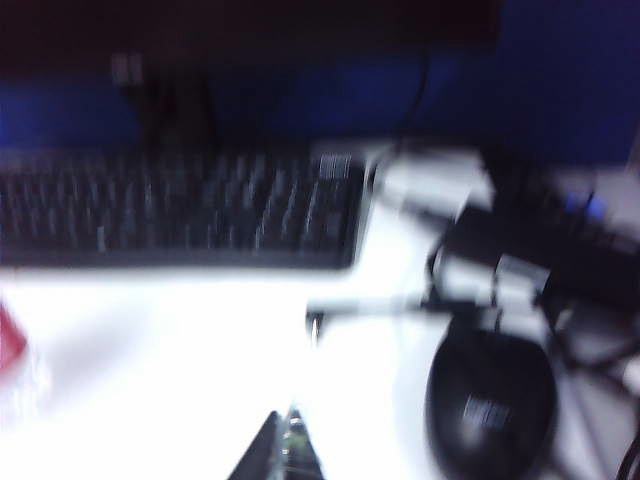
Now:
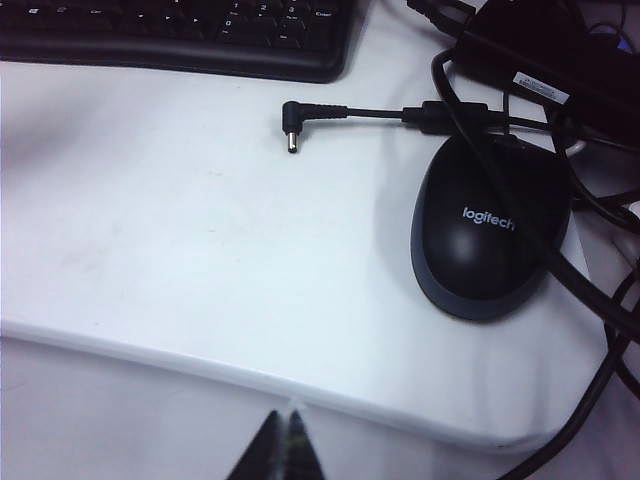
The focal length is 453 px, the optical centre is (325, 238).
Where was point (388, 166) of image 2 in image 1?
[400, 349]
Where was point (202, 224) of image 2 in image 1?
[242, 417]
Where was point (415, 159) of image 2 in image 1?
[423, 340]
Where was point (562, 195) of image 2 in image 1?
[549, 383]
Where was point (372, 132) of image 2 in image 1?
[384, 315]
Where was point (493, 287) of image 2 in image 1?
[501, 476]
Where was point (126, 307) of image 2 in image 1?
out of view
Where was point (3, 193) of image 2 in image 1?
[73, 397]
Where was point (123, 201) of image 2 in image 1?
[174, 399]
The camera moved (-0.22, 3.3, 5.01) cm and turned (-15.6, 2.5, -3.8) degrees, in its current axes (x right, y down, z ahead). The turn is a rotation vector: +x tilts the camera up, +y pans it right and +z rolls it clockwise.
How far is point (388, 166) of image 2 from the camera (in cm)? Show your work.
In image 1: (400, 349)
Lens distortion: small
With the camera's turn undone = (400, 349) rotated by (15.6, -2.5, 3.8) degrees = (375, 227)
Parallax in y = 227 - 166 = 61 px
Pixels from centre = 227 - 238 = -11 px
Depth = (focal length * move down - pixels from centre * move ahead) / parallax = (453 * 3.3 - (-11) * 5.01) / 61 = (1494.9 - (-55.11)) / 61 = 1550.01 / 61 = 25.4 cm
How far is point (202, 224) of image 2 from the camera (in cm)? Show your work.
In image 1: (242, 417)
Lens distortion: small
With the camera's turn undone = (242, 417) rotated by (15.6, -2.5, 3.8) degrees = (220, 280)
Parallax in y = 280 - 224 = 56 px
Pixels from centre = 280 - 238 = 42 px
Depth = (focal length * move down - pixels from centre * move ahead) / parallax = (453 * 3.3 - 42 * 5.01) / 56 = (1494.9 - 210.42) / 56 = 1284.48 / 56 = 22.9 cm
